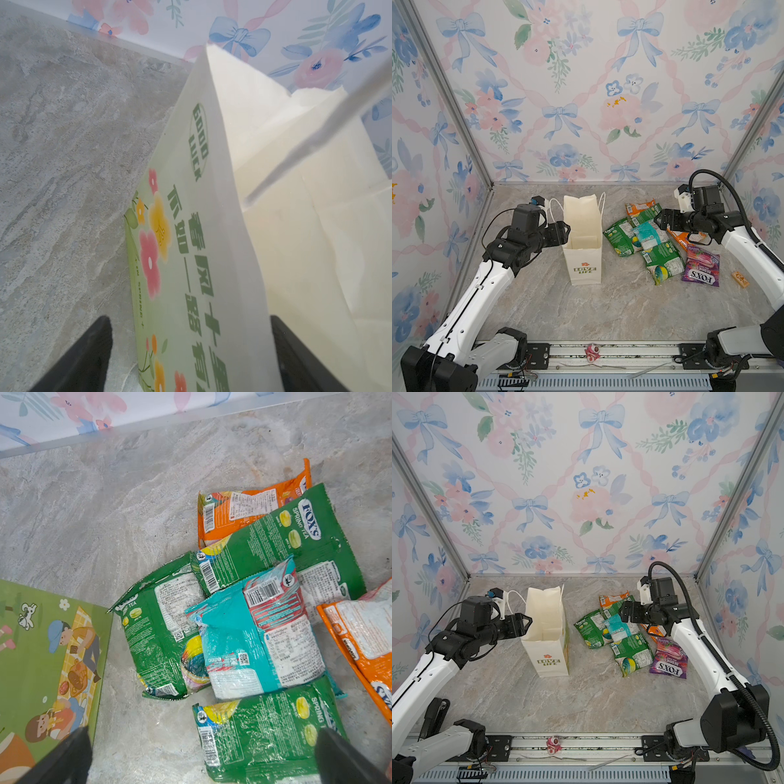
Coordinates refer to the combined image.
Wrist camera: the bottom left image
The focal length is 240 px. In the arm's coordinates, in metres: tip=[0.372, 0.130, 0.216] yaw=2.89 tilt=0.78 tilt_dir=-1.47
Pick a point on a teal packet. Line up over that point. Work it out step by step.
Teal packet: pixel (258, 632)
Spot straight below the gripper: (253, 698)
Offset right in the picture ≈ 0.011 m
Offset up in the picture ≈ 0.059 m
Picture right, in the arm's axes = (cos(yaw), sin(yaw)) = (cos(2.89), sin(2.89)) = (-0.969, 0.249)
Picture up, in the arm's axes = (-sin(yaw), cos(yaw)) = (-0.249, -0.969)
Move = offset right · picture right + offset up · picture up = 0.011 · (-0.969, 0.249) + 0.059 · (-0.249, -0.969) = (-0.025, -0.054) m
Goal = tip + move = (0.372, 0.130) + (-0.025, -0.054) = (0.347, 0.076) m
Distance to move = √((-0.025)² + (-0.054)²) = 0.060 m
Already lined up (within 0.02 m)? 0.060 ≥ 0.02, so no
